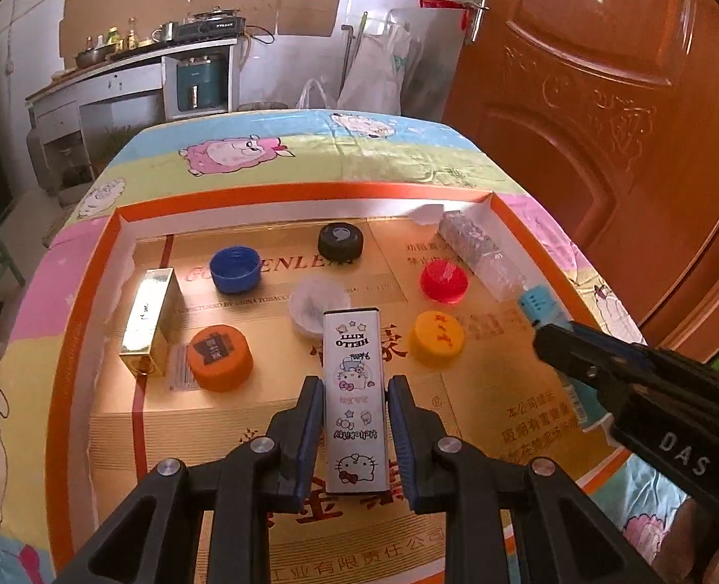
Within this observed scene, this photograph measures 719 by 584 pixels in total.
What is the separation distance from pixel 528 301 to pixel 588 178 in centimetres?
52.8

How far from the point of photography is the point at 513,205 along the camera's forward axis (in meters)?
0.320

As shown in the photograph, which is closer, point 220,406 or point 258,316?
point 220,406

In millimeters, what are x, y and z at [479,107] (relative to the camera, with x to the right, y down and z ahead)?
(334, -519, 722)

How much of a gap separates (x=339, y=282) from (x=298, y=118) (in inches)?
13.03

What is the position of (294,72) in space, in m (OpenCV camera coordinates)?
(-0.376, -1.296, 1.486)

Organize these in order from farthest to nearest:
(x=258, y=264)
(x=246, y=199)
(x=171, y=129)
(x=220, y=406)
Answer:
(x=171, y=129) → (x=246, y=199) → (x=258, y=264) → (x=220, y=406)

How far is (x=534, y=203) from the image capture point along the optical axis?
13.42 inches

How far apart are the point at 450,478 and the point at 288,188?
0.192 metres

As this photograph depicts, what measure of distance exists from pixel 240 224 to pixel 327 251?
0.069 m

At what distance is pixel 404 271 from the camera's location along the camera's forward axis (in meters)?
0.203

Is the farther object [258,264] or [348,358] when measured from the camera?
[258,264]

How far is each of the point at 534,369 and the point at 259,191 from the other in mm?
211

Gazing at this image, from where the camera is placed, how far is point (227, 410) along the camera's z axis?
0.396ft

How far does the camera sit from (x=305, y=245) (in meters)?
0.206

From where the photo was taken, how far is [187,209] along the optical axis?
18.5cm

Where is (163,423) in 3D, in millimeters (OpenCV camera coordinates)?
(-86, 57, 109)

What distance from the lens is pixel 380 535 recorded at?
99 millimetres

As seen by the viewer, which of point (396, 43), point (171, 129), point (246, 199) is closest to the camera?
point (246, 199)

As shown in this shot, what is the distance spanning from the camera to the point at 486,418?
141 millimetres

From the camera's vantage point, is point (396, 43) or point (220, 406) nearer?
point (220, 406)

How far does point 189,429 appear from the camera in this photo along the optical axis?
111 millimetres

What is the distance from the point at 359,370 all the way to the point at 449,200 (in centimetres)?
17.6
